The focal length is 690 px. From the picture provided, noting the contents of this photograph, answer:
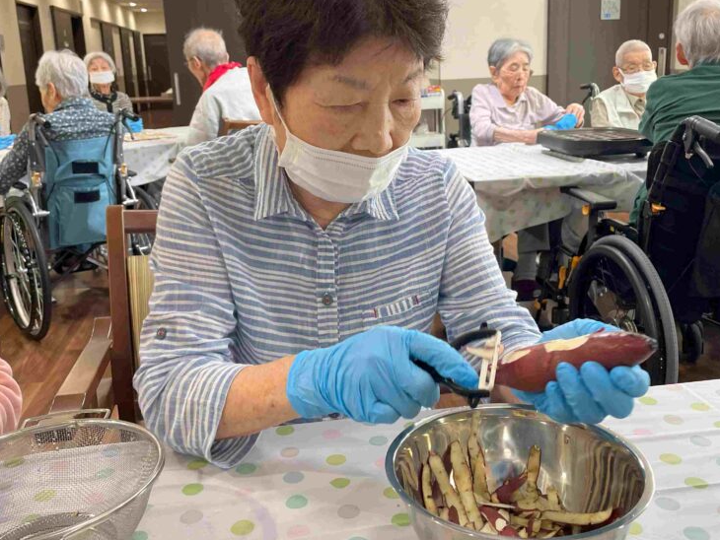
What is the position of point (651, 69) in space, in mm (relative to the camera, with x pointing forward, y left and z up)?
(3694, -1615, 1112)

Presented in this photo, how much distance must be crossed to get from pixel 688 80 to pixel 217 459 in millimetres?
1948

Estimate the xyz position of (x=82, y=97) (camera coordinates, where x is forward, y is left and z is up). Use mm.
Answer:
(3123, 1264, 790)

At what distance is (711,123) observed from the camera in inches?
65.1

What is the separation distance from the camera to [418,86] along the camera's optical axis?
2.91 ft

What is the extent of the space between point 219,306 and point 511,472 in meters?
0.44

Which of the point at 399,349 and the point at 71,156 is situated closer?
the point at 399,349

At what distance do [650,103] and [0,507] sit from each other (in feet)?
7.14

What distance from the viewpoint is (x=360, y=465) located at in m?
0.81

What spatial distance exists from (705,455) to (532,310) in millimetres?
2132

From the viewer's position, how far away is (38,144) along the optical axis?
113 inches

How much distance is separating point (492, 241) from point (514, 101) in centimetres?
147

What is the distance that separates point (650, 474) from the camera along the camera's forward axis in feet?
2.01

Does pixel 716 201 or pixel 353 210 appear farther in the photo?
pixel 716 201

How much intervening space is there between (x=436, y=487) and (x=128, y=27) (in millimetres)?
16257

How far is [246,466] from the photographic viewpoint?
825 millimetres

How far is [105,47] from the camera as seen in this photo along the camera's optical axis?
1291cm

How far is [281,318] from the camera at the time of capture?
1.00 meters

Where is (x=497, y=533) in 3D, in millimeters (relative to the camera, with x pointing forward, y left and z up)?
(666, -132, -251)

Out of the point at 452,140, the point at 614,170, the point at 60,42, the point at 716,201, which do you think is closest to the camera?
the point at 716,201

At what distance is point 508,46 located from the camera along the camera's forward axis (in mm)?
3660

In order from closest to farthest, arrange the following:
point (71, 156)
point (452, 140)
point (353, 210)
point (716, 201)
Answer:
point (353, 210) → point (716, 201) → point (71, 156) → point (452, 140)
